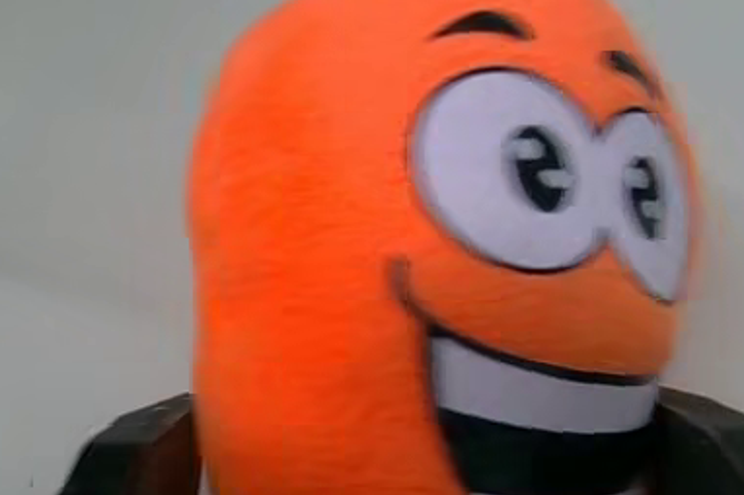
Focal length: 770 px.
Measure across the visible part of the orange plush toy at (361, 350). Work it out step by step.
Actual size ≈ 5.1 cm
Endpoints: (198, 325), (655, 395)
Size in pixels = sqrt((655 - 198)^2 + (395 - 325)^2) = 462 px
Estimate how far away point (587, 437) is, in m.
0.079
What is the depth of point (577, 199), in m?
0.081
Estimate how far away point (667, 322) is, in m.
0.085
